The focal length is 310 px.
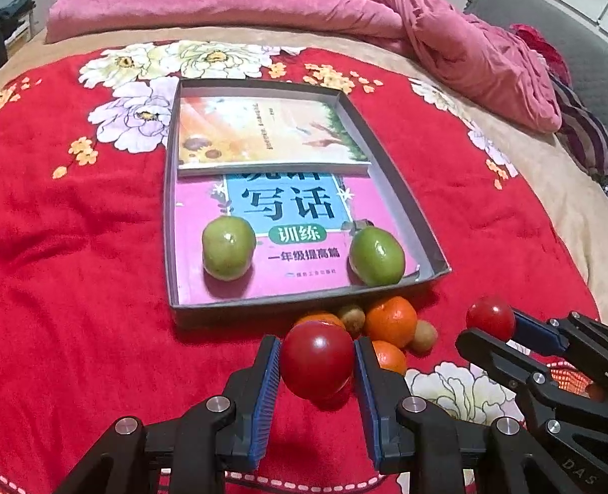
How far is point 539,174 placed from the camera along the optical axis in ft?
1.713

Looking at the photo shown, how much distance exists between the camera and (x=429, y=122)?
1.477 feet

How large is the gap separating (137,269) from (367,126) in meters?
0.301

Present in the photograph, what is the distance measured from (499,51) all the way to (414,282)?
0.838 metres

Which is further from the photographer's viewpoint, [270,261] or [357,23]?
[357,23]

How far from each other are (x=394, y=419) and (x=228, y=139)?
0.995 feet

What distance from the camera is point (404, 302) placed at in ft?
0.747

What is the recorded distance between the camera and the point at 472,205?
366mm

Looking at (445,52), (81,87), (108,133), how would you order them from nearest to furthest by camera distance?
(108,133), (81,87), (445,52)

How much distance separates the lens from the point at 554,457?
0.218ft

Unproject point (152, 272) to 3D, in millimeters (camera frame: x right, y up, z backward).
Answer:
(-117, -18, -218)

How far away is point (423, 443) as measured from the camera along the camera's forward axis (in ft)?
0.196

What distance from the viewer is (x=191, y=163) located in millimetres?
268

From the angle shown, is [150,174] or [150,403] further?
[150,174]

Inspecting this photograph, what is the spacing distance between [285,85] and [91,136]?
254 mm

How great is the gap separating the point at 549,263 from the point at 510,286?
134 millimetres

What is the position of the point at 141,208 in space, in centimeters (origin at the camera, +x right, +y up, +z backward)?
(-14.2, 3.5, -24.4)

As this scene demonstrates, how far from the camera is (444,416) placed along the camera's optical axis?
2.68 inches

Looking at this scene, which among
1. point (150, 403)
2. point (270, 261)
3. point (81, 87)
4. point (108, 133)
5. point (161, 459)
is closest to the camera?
point (161, 459)

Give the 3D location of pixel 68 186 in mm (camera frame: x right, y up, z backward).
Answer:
(-222, 60, -226)

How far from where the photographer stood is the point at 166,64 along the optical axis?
0.378 metres

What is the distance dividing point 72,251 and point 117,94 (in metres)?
0.229

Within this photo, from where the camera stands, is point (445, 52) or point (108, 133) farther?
point (445, 52)
